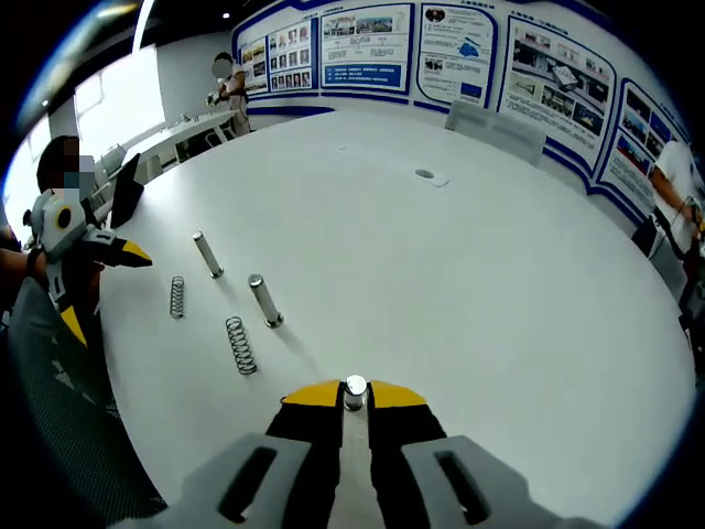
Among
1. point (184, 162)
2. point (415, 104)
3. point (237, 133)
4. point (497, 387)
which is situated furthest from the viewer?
point (237, 133)

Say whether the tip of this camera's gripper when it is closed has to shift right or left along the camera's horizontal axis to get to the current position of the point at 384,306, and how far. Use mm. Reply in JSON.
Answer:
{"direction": "right", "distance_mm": 22}

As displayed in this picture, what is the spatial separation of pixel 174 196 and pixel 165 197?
3.7 cm

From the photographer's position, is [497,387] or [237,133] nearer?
[497,387]

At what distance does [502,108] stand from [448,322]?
204.5 centimetres

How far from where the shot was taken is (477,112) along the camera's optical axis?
27.08 inches

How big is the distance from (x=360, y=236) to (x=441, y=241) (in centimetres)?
10.2

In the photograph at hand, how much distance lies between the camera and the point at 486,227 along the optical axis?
0.310m

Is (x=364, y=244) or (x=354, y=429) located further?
(x=364, y=244)

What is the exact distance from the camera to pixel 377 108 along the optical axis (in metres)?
2.004

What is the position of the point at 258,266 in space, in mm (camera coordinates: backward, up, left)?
(-243, 6, 110)

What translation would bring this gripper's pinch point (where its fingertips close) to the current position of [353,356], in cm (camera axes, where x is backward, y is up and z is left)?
(-5.4, -0.7, 0.7)

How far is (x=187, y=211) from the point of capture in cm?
32.8

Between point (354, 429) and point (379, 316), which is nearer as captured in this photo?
point (354, 429)

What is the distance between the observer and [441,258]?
10.22 inches

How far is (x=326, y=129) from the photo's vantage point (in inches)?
25.78

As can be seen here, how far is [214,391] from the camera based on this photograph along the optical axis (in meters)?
0.147

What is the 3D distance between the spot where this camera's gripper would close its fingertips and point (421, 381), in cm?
6.7

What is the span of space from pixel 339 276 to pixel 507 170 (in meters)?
0.617

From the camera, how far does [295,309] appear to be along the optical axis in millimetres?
208

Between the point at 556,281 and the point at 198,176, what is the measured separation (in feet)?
2.429

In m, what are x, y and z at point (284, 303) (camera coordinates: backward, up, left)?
(-0.211, -0.030, 0.068)

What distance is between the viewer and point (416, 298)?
0.221 metres

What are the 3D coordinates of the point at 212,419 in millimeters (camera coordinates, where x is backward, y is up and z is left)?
(-131, -118, 116)

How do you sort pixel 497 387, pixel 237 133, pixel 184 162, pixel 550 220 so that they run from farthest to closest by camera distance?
pixel 237 133, pixel 184 162, pixel 550 220, pixel 497 387

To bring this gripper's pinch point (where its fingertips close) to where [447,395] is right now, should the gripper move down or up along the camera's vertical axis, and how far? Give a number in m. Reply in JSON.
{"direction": "down", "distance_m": 0.036}

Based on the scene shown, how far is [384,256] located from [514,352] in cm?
17.4
